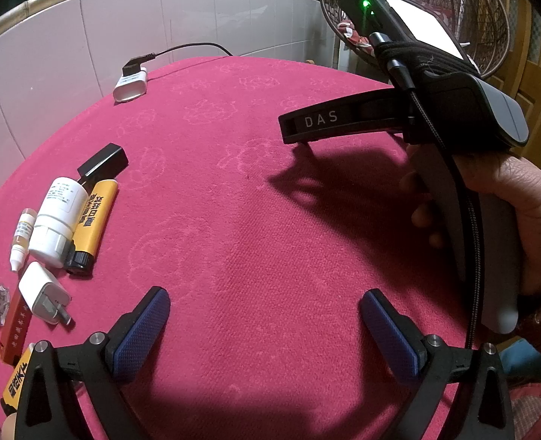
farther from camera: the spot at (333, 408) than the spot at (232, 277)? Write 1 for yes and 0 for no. 0
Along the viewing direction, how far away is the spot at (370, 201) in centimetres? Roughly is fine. Roughly 15 cm
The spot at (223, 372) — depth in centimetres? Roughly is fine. Roughly 9 cm
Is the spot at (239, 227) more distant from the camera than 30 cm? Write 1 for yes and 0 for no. 0
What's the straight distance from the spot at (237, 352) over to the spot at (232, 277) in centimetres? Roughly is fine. Roughly 4 cm
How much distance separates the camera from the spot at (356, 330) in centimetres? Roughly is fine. Roughly 10 cm
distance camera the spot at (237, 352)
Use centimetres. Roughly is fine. Roughly 9 cm
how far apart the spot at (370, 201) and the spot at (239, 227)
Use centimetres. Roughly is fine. Roughly 9 cm
